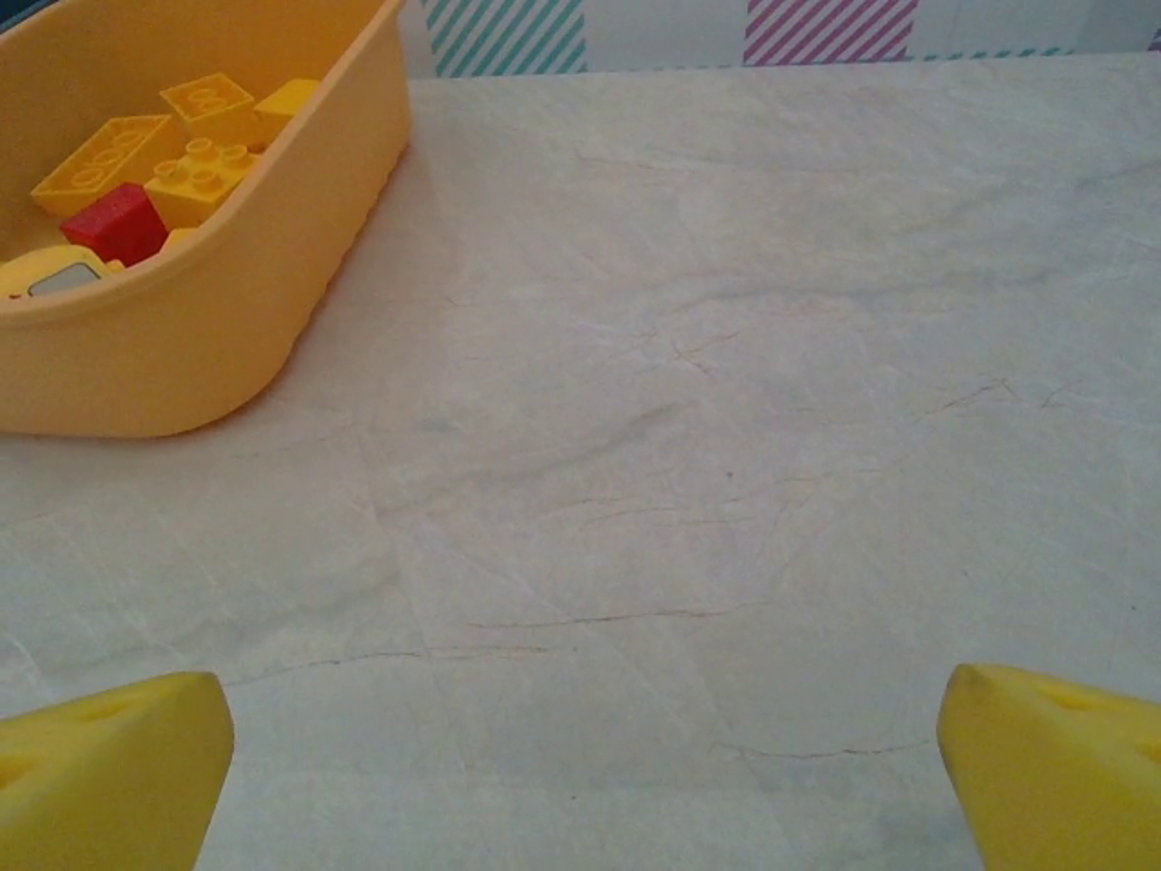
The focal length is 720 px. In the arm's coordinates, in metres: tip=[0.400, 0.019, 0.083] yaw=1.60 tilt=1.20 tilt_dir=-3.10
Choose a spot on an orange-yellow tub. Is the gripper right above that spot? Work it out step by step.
Orange-yellow tub: pixel (200, 309)
Going straight down, the gripper lands at: (602, 841)
Gap right in the picture ≈ -0.103 m
Gap up in the picture ≈ 0.119 m
Picture right, in the arm's axes = (cos(yaw), sin(yaw)) = (cos(1.60), sin(1.60)) = (-0.029, 1.000)
Picture up, in the arm's axes = (-sin(yaw), cos(yaw)) = (-1.000, -0.029)
Move = gap right × picture right + gap up × picture up = -0.103 × (-0.029, 1.000) + 0.119 × (-1.000, -0.029) = (-0.116, -0.106) m
New position = tip + move = (0.400, 0.019) + (-0.116, -0.106) = (0.284, -0.087) m
Distance to move = √((-0.116)² + (-0.106)²) = 0.157 m
Lined up (within 0.02 m)? 0.157 ≥ 0.02, so no
